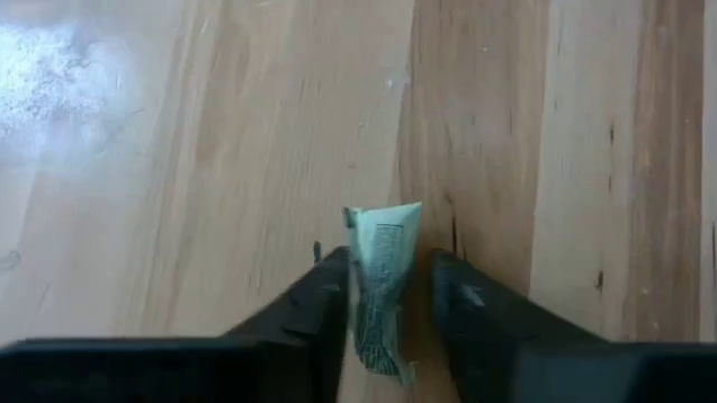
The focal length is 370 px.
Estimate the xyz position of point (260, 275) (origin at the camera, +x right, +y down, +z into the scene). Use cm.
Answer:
(-3.2, 2.4, 12.1)

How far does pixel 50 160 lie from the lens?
0.465ft

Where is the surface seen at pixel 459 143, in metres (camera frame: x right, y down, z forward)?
(0.033, -0.019, 0.117)

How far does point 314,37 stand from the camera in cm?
13.2

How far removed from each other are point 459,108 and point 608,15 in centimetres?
5.6

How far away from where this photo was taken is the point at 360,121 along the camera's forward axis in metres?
0.124

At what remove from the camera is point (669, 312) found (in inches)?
3.93

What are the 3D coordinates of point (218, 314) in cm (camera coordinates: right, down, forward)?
(-4.6, 3.8, 12.1)

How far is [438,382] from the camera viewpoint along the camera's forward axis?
0.105 metres

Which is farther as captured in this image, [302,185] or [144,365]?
[302,185]

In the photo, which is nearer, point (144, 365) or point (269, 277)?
point (144, 365)

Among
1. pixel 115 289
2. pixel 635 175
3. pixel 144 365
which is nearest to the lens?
pixel 144 365

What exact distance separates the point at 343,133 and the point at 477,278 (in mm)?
66

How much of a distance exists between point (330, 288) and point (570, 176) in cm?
8.2

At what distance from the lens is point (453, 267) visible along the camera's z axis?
0.092 metres

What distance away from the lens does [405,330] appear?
0.107 m

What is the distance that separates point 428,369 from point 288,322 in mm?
59

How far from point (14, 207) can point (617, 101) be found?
218mm

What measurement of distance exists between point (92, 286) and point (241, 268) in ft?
0.188

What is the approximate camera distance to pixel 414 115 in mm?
121

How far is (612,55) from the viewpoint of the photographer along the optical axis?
11.4 centimetres

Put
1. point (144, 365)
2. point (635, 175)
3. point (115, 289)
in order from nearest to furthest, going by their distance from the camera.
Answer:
point (144, 365) < point (635, 175) < point (115, 289)
